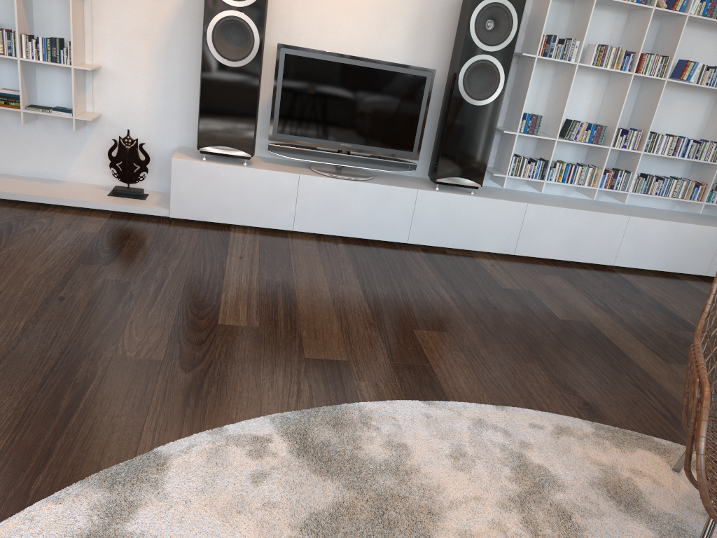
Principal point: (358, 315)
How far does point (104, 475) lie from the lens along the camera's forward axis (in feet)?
4.62

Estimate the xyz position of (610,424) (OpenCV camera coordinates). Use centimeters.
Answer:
(81, 35, 200)

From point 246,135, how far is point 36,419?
1.97 m

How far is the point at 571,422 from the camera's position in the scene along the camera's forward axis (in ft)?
6.42

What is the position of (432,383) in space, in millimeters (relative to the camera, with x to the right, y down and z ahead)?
(246, 227, 2065)

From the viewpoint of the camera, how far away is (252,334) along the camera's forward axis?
2.19 m

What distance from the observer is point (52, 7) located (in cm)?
305

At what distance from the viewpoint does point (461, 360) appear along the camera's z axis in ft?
7.41

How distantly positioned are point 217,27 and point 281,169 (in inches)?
28.6

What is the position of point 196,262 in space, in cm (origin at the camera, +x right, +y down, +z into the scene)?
(-72, -24, 274)

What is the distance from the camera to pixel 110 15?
3.10 meters

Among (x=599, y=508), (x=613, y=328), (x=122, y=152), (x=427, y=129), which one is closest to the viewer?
(x=599, y=508)

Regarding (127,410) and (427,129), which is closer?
(127,410)

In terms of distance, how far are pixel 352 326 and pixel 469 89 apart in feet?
5.15

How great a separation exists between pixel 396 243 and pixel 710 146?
1.94 meters

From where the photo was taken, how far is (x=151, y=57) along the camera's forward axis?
10.5 ft

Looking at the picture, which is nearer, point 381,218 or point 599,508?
point 599,508

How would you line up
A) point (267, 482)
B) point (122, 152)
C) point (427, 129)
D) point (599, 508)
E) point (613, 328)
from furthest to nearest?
point (427, 129), point (122, 152), point (613, 328), point (599, 508), point (267, 482)

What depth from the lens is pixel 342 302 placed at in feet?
8.49

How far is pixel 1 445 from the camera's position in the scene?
1457 mm

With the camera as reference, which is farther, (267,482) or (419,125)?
(419,125)

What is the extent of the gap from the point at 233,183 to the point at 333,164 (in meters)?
0.63

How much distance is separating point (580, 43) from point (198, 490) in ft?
10.0
